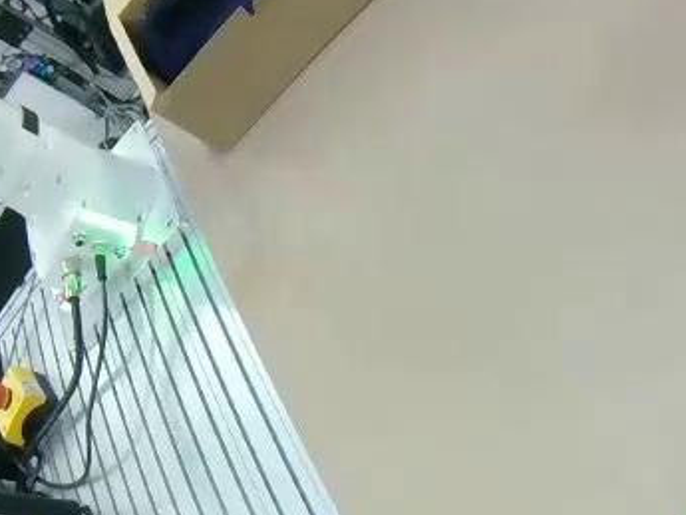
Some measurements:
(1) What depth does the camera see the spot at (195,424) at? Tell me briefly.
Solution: The depth of the spot at (195,424) is 0.729 m.
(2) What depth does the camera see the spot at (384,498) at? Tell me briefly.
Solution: The depth of the spot at (384,498) is 0.405 m.
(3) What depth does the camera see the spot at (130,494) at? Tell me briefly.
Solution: The depth of the spot at (130,494) is 0.758 m.
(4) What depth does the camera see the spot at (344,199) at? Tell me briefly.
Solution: The depth of the spot at (344,199) is 0.508 m.
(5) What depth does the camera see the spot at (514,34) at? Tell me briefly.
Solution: The depth of the spot at (514,34) is 0.474 m.
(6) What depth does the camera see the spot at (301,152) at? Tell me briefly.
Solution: The depth of the spot at (301,152) is 0.553 m.
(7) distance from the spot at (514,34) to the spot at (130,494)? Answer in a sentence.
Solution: The vector from the spot at (514,34) to the spot at (130,494) has a length of 0.620 m.
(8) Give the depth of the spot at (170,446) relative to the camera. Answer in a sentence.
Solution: From where the picture was taken, the spot at (170,446) is about 0.743 m away.
